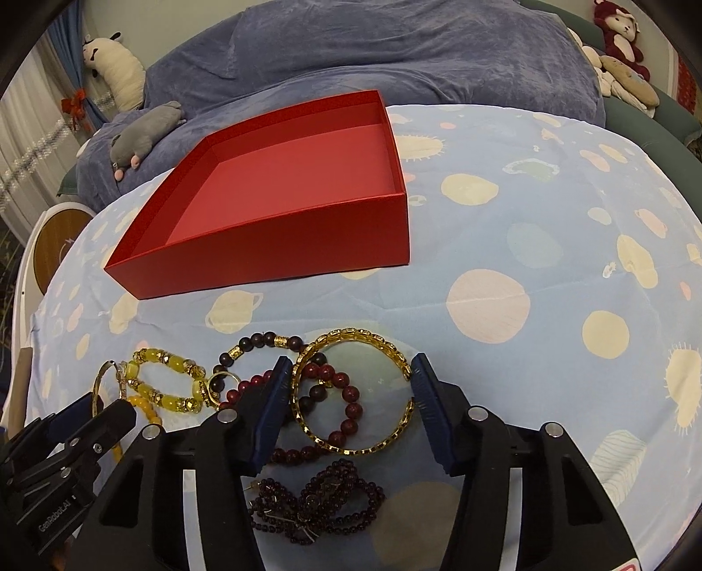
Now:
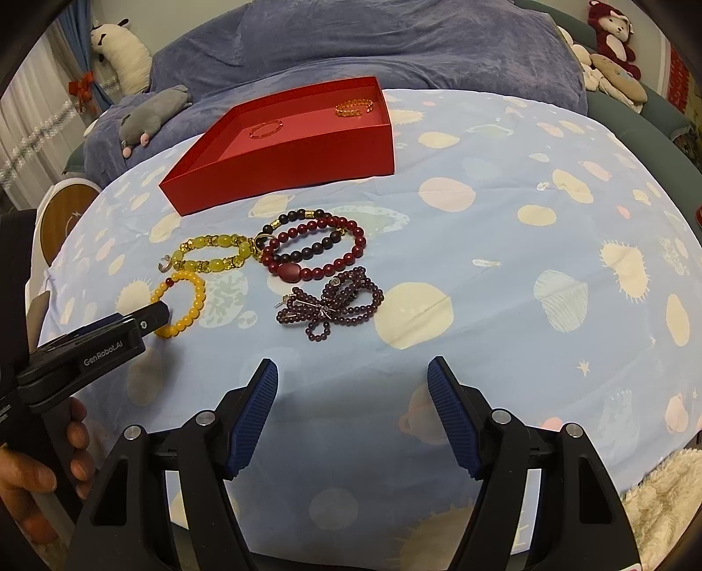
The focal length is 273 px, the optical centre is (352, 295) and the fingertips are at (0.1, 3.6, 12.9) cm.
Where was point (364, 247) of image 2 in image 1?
[359, 419]
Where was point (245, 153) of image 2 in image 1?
[201, 236]
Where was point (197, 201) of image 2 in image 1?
[152, 286]
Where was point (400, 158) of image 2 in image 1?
[417, 230]
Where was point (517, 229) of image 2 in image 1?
[585, 371]
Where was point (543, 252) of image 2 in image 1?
[610, 403]
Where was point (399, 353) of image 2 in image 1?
out of view
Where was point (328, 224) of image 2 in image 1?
[306, 374]
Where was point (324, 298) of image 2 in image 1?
[302, 507]
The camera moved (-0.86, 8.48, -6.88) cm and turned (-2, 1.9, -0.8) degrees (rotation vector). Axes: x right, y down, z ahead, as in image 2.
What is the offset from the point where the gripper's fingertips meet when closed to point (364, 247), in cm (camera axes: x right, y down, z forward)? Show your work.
Match in image 1: (359, 419)
Lens distortion: small
With the camera's turn undone = (359, 419) rotated by (2, -1.9, 0.8) degrees = (348, 408)
Parallax in y = 408 - 247 = 161 px
Pixels from centre = 408 - 295 = 113 px
Depth = (focal length · move down - pixels from centre · move ahead) / parallax = (273 · 8.48 - 113 · (-6.88)) / 161 = (2315.04 - (-777.44)) / 161 = 3092.48 / 161 = 19.2 cm
Right of the camera = (x - centre x) · depth / focal length = (364 - 352) · 19.2 / 273 = 0.8 cm
Down from the camera = (y - centre y) · depth / focal length = (247 - 295) · 19.2 / 273 = -3.4 cm
From the fingertips = (right, down, depth) - fingertips = (0.8, -3.4, 19.2) - (0.1, 3.6, 12.9) = (0.7, -7.0, 6.3) cm
Is that point where the fingertips would close? no
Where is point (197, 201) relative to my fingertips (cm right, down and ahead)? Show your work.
Match in image 1: (152, 286)
Lens distortion: too large to triangulate
Estimated depth ≈ 24.1 cm
Right of the camera ≈ -16.4 cm
Down from the camera ≈ -9.9 cm
From the fingertips = (right, down, depth) - fingertips = (-16.4, -9.9, 24.1) - (0.1, 3.6, 12.9) = (-16.5, -13.5, 11.2) cm
Is that point where the fingertips would close? no
